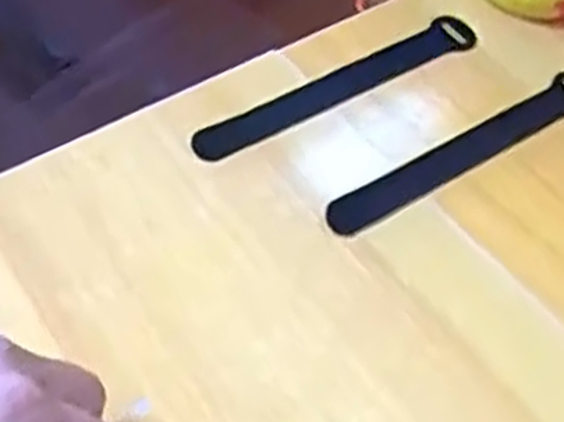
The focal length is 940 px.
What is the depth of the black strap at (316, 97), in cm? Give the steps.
Edges: (191, 149), (468, 26)
Real span ≈ 16.9 cm
Apparent span = √((468 − 191)² + (149 − 26)²) = 303 px
Depth = focal length × real span / apparent span = 940 × 16.9 / 303 = 52.4 cm
